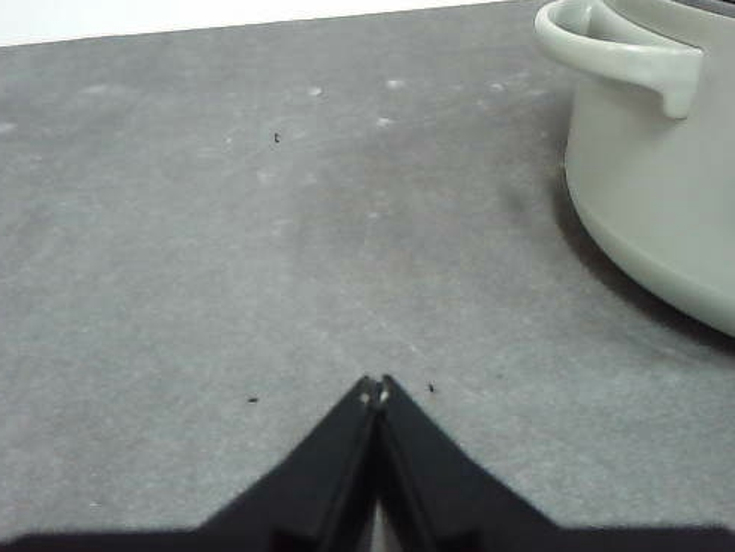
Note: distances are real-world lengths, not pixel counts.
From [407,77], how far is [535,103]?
0.114m

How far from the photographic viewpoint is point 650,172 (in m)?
0.258

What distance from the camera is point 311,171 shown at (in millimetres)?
429

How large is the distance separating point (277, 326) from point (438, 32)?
426 millimetres

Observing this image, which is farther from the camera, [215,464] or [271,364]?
[271,364]

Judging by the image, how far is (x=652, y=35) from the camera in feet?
0.780

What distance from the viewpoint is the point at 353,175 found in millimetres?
421

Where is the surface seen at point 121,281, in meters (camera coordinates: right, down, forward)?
(-0.124, 0.003, 0.346)

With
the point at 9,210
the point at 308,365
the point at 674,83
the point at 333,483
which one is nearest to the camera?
the point at 333,483

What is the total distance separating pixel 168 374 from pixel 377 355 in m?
0.089

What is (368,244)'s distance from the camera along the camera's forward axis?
35.8 cm

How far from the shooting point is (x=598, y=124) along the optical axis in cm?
28.5

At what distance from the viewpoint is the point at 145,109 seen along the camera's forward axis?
0.527m

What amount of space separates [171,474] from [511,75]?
0.413 metres

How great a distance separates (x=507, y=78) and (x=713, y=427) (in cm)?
35.2

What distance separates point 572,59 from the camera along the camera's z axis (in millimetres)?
238

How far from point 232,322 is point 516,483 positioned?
14.7cm

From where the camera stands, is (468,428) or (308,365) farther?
(308,365)

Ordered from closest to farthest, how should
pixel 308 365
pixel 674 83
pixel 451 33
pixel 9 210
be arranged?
pixel 674 83 < pixel 308 365 < pixel 9 210 < pixel 451 33

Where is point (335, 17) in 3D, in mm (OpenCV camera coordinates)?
(-34, -272, 708)

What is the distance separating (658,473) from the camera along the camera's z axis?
23.4 cm

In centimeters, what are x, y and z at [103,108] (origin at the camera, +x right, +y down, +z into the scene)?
(-20.7, -13.2, 53.5)

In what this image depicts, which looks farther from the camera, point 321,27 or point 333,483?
point 321,27
